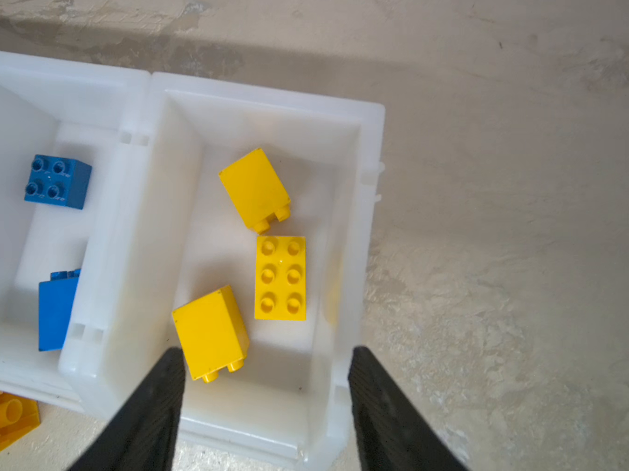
Would you say the yellow brick at 280,271 or the dark blue lego at 59,176 is farther from the gripper's fingertips? Answer: the dark blue lego
Name the horizontal side of the gripper, as seen in the picture, where the small yellow lego at 208,321 is. Answer: left
gripper goes 5.5 cm forward, fingertips past the small yellow lego at 208,321? True or false? Answer: false
